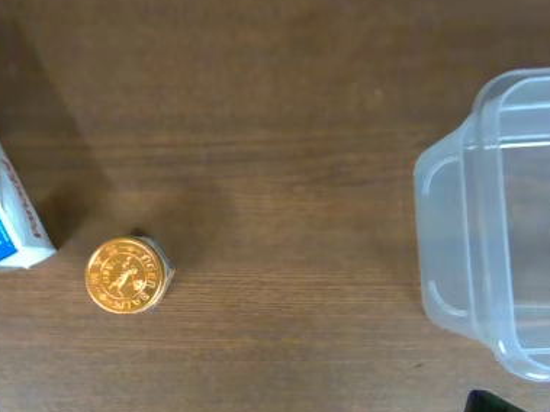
The small gold round tin at 129,272 would fall on which page of a book spread, left or right, if the image is printed mirrored?
=> Right.
If this photo were rotated 180 degrees, would the small gold round tin at 129,272 end up right of centre?
=> Yes.
